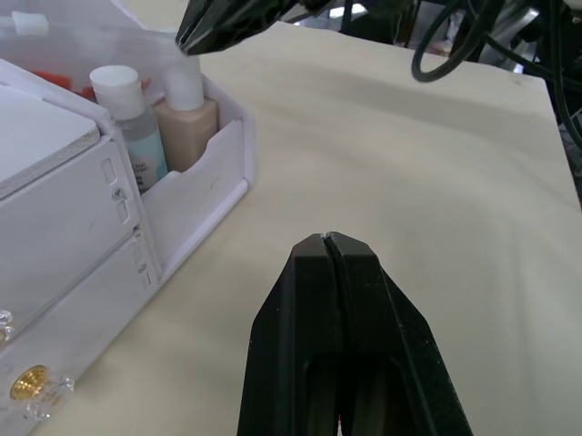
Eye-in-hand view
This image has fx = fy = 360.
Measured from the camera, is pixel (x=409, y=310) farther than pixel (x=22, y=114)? No
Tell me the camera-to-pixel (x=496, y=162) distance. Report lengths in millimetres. 362
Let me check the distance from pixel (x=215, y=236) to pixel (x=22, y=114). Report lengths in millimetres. 144
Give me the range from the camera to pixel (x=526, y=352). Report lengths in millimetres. 212
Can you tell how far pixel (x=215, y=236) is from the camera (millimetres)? 263
